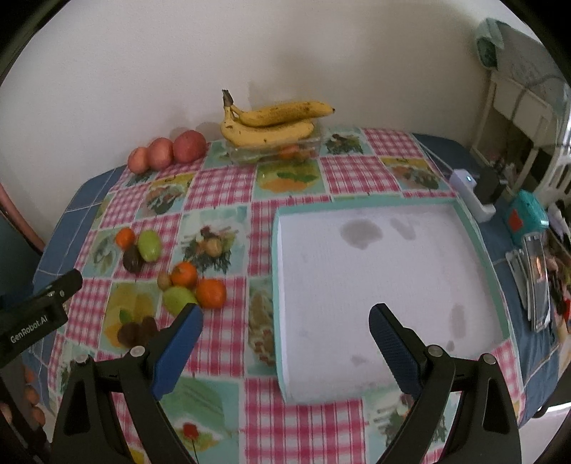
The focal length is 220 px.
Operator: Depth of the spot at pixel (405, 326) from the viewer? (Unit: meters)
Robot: 0.209 m
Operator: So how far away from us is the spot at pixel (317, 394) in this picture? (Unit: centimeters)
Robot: 18.3 cm
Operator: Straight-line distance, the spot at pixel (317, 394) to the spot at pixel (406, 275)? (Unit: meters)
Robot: 0.176 m
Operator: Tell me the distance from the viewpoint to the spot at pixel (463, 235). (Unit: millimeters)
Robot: 256 mm
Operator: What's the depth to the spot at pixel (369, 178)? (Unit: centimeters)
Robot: 33.9 cm
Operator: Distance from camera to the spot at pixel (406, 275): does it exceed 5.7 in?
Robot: yes
